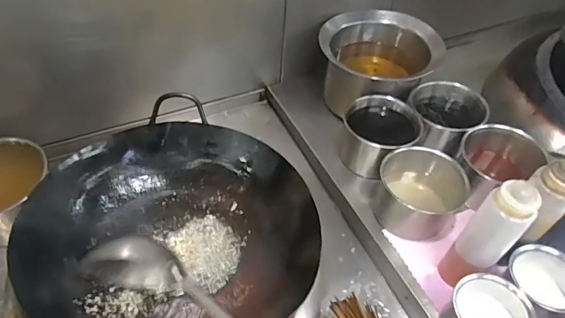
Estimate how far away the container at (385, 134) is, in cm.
90.5
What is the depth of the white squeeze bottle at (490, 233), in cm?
66.7
